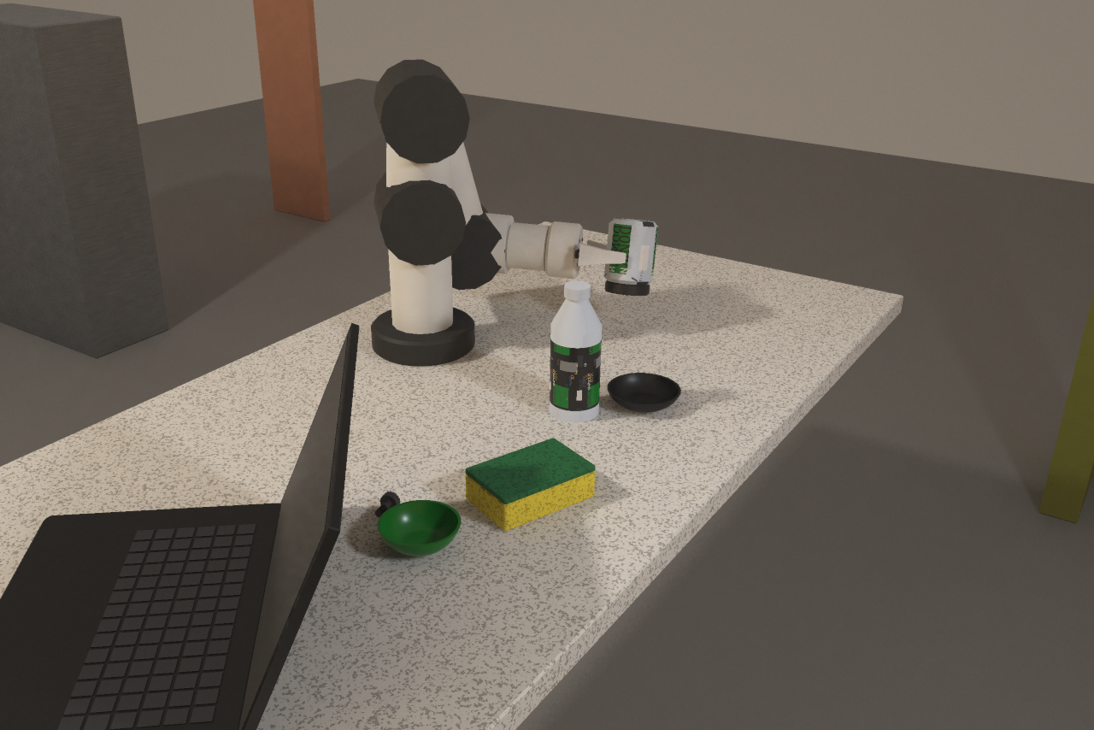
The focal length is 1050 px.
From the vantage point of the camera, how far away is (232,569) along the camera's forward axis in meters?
0.95

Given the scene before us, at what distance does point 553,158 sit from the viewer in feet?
17.00

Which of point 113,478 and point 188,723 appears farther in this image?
point 113,478

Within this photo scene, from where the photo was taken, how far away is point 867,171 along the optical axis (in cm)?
503.2

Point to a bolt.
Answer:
(387, 503)

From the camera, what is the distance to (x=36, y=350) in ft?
10.03

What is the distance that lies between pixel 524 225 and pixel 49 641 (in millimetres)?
813

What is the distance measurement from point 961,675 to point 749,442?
946mm

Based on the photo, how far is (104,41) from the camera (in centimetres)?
278.7

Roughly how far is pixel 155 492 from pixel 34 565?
0.16 meters

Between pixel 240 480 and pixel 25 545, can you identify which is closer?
pixel 25 545

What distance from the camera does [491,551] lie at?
39.45 inches

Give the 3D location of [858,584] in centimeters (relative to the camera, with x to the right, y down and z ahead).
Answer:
(62.1, 43.7, 209.3)

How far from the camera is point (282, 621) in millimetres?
733

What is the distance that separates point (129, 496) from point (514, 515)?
0.40m

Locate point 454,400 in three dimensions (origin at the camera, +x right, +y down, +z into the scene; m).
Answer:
(-0.114, 0.044, 1.288)

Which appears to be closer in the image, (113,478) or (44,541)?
(44,541)

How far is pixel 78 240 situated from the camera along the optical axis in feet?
9.40

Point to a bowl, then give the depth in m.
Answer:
[644,391], 1.305 m
